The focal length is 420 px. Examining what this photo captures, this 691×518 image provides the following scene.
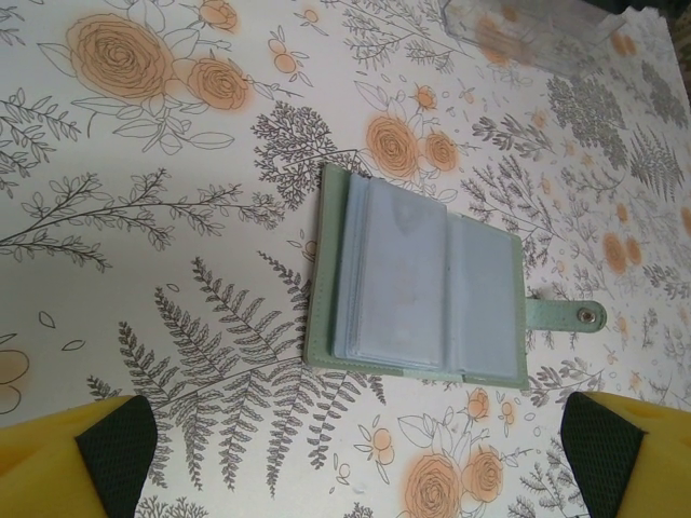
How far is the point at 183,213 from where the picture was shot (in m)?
0.177

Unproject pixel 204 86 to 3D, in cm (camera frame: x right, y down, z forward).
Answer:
(-6.8, -8.1, 19.6)

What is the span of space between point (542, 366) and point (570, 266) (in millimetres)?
96

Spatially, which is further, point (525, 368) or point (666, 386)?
point (666, 386)

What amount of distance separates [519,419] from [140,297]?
0.231 m

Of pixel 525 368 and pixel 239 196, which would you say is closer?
pixel 239 196

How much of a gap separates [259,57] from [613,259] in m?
0.349

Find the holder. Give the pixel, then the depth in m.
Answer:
(416, 285), 0.227 m

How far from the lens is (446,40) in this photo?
1.026ft

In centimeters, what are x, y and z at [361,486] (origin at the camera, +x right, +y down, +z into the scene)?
(0.6, 10.5, 19.4)

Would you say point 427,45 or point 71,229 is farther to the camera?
point 427,45

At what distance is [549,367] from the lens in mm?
292

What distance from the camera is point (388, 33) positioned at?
0.278 m

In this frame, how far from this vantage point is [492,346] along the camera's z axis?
0.253m

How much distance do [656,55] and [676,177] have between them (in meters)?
0.199

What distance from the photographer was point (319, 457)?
0.610 ft

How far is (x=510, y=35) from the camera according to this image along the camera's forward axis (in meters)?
0.369

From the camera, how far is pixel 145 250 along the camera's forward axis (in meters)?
0.166
